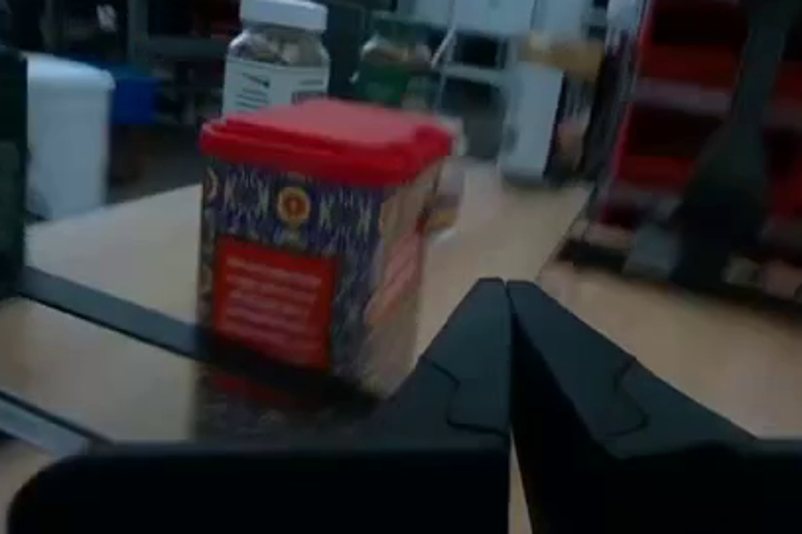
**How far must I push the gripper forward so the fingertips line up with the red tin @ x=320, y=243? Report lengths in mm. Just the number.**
31

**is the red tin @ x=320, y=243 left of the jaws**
Yep

